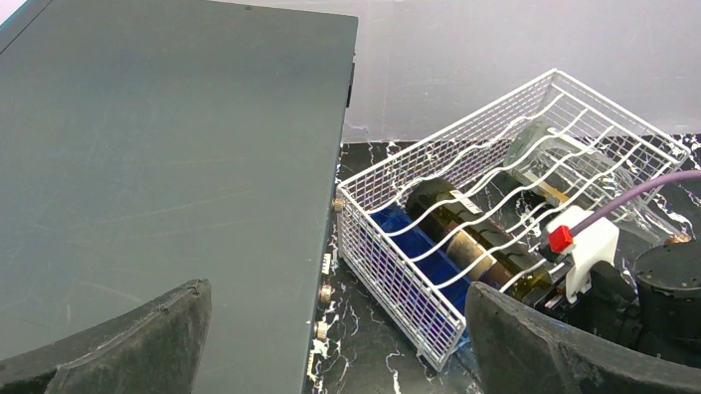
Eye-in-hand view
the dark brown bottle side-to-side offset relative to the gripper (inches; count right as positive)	6.5
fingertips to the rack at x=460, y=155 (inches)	17.0
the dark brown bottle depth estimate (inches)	20.3
